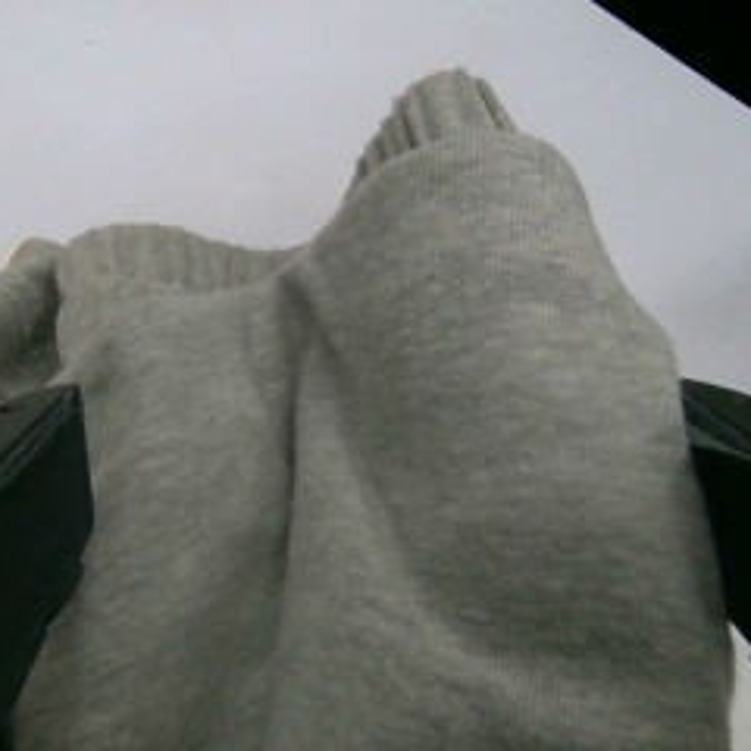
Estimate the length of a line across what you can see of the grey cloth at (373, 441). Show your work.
Physical span ≈ 7.4 cm
Edge pixels: (95, 484), (676, 396)
Span in pixels = √((676 − 95)² + (484 − 396)²) = 588 px
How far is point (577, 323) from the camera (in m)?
0.077
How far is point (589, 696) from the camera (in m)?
0.066
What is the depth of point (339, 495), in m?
0.081
